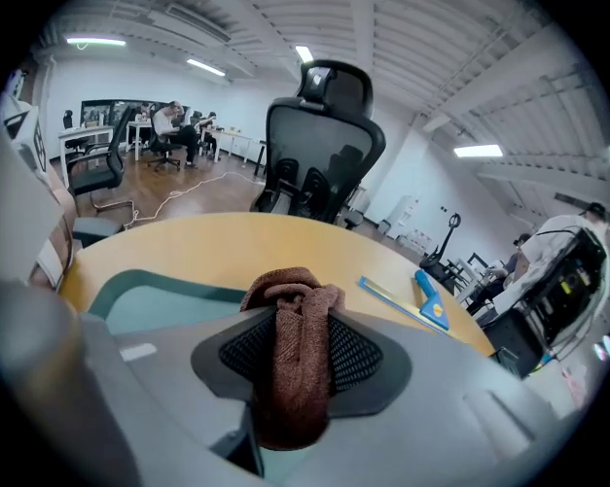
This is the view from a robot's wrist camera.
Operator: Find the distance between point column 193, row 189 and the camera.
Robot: 173.3 cm.
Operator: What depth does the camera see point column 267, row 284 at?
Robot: 11.2 cm.
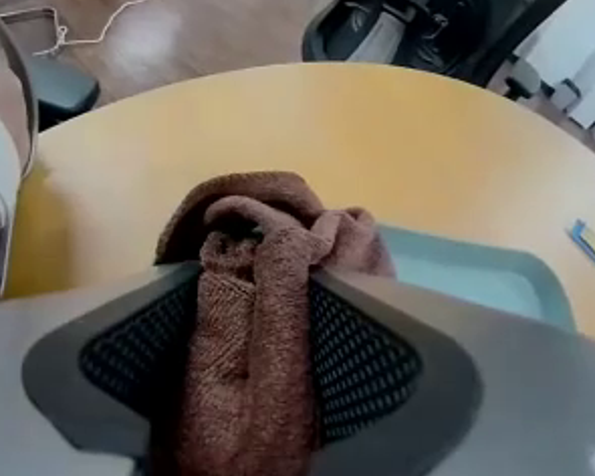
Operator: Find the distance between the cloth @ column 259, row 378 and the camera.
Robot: 10.0 cm.
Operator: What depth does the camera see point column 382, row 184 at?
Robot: 19.4 cm.
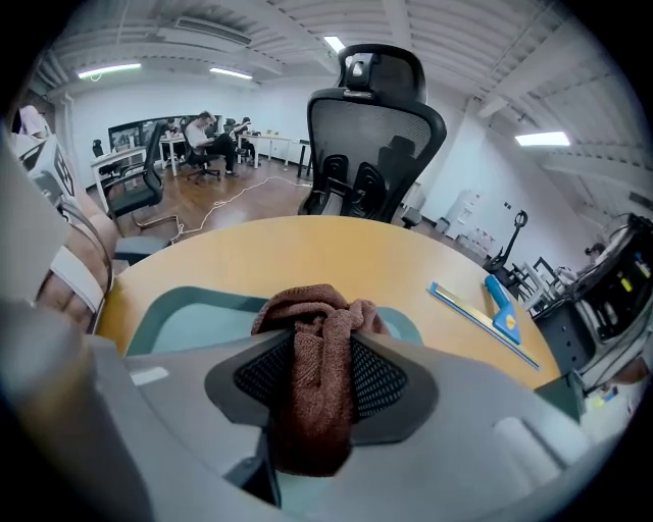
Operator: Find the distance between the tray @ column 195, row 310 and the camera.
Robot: 10.8 cm.
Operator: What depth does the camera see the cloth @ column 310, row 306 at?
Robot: 11.5 cm.
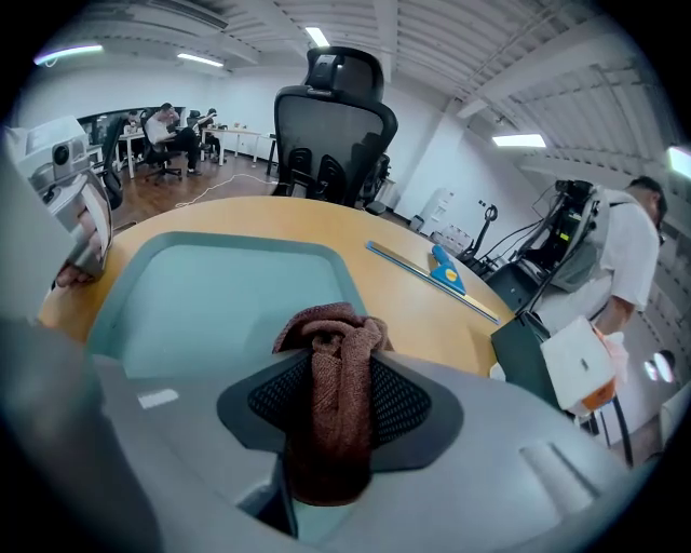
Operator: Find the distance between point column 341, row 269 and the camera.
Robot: 20.6 cm.
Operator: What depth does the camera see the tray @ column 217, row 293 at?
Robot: 13.0 cm.
